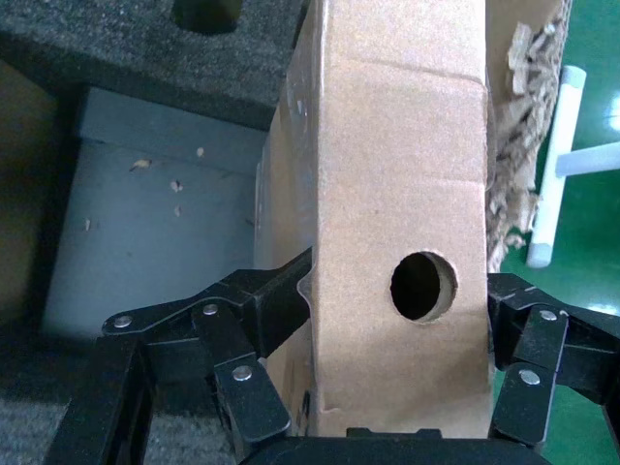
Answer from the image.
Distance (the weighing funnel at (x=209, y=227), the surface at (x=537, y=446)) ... Weighing funnel not visible.
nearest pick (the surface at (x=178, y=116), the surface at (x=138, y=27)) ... The surface at (x=138, y=27).
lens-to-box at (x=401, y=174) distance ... 11.7 centimeters.
